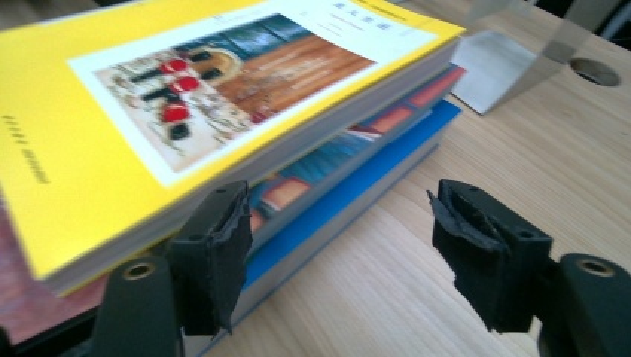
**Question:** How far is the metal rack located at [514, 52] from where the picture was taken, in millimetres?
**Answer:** 325 millimetres

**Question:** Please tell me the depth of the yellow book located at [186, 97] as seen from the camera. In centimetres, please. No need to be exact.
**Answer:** 14 centimetres

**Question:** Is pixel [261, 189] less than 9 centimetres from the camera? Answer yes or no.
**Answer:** no

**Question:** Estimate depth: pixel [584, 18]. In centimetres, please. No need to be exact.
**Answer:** 25 centimetres

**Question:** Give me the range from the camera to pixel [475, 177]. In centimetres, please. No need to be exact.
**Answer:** 22 centimetres

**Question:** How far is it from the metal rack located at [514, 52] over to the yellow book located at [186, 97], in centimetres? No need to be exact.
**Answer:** 33 centimetres

